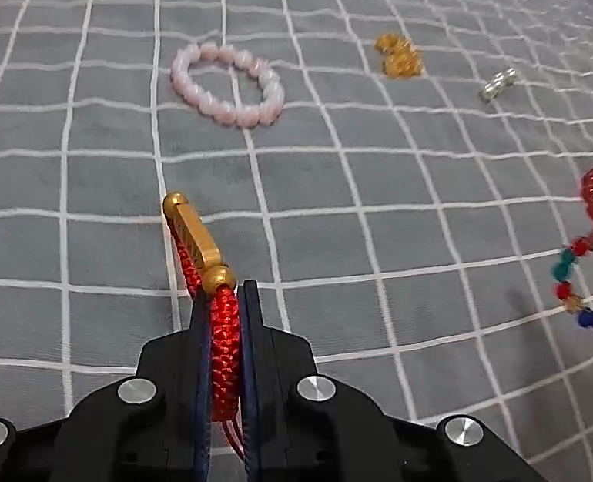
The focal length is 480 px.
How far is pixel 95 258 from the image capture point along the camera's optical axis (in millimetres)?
199

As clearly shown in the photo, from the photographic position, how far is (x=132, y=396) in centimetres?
7.1

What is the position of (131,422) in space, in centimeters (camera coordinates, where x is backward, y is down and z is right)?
(-6.8, 2.9, -2.5)

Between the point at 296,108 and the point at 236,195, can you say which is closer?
the point at 236,195

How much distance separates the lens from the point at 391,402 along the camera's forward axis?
8.00 inches

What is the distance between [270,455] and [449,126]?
0.901 feet

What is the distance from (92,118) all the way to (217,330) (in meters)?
0.19

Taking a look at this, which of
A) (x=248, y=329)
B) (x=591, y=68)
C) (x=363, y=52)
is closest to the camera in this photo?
(x=248, y=329)

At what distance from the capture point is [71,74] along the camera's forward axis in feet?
0.81

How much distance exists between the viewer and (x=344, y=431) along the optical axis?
69 mm

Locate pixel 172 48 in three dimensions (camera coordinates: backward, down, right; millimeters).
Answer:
(-279, -124, -78)

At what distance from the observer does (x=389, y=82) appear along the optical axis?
308 mm

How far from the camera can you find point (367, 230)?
0.24m

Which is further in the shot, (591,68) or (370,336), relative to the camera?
(591,68)

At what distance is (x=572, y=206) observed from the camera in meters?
0.30

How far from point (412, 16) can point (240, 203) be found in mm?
260

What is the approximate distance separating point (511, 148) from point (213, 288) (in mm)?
273

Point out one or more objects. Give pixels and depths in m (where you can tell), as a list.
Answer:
- red cord bracelet [223,346]
- bedspread [73,115]: 0.232 m
